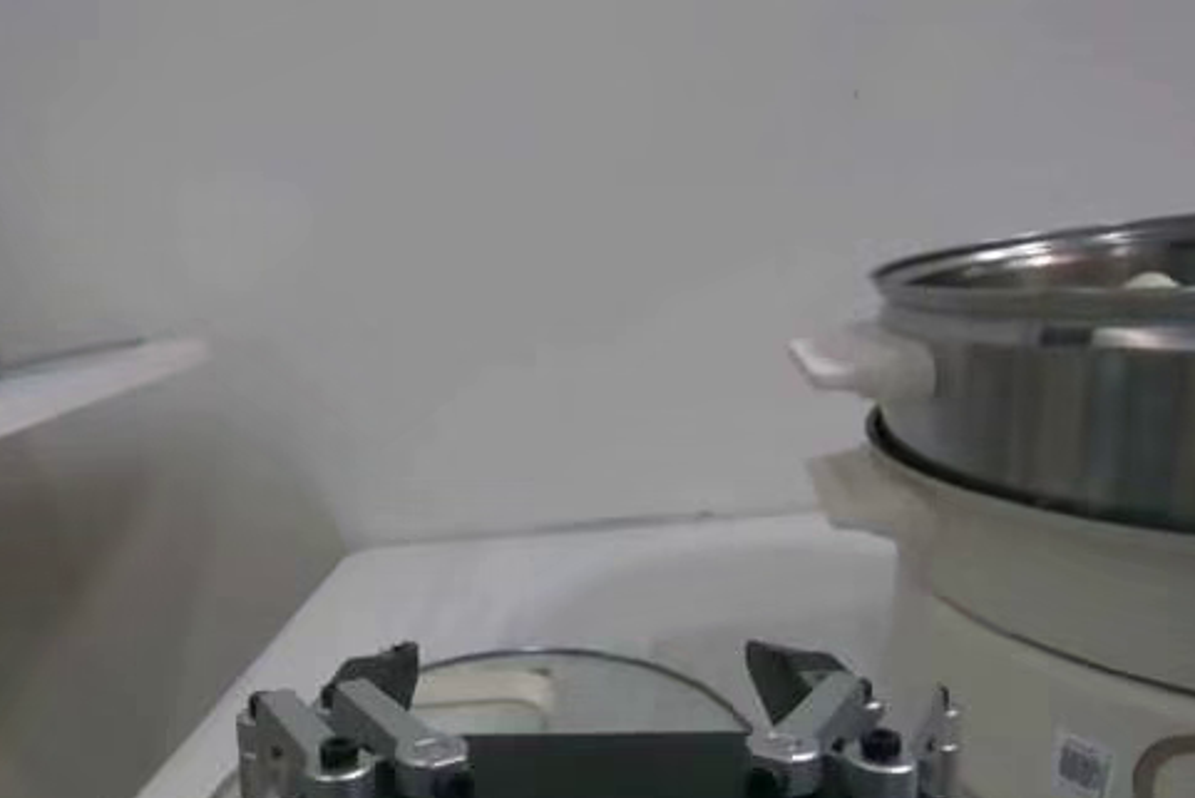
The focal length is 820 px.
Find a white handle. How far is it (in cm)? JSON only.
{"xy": [863, 361], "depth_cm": 31.9}
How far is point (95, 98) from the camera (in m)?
0.66
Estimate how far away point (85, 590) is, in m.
0.80
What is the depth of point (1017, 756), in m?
0.31
